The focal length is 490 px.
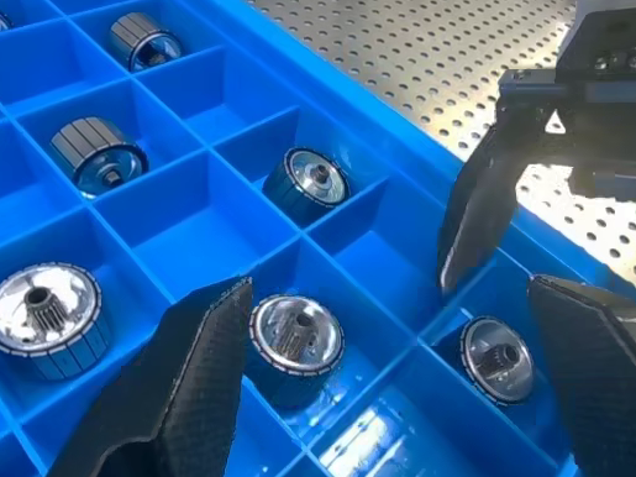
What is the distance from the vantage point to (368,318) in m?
0.17

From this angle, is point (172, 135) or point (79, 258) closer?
point (79, 258)

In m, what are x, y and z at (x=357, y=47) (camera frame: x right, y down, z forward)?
(0.030, -0.142, 0.363)

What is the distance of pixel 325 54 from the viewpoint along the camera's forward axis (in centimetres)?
34.9

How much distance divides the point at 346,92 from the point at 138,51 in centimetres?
11.2

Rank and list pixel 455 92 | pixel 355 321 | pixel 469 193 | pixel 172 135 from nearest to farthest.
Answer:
pixel 469 193 < pixel 355 321 < pixel 172 135 < pixel 455 92

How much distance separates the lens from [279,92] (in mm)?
232

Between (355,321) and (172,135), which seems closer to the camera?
(355,321)

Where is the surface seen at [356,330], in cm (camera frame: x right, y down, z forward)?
(1.5, 3.4, 18.1)

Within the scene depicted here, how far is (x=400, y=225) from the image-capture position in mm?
212

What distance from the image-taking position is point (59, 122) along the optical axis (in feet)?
0.69

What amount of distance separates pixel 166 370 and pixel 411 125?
160 mm

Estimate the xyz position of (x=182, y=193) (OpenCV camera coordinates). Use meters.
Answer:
(-0.056, -0.019, 0.205)

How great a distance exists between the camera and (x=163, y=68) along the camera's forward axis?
230mm

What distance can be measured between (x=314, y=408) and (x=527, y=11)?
424mm

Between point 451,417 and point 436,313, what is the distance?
0.164ft

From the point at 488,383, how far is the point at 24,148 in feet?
0.65

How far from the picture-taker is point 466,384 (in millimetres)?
152

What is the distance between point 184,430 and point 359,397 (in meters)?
0.09

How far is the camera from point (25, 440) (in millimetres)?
125

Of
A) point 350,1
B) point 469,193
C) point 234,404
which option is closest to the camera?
point 234,404

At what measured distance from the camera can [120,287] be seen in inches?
7.40

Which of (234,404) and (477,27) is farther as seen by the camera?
(477,27)
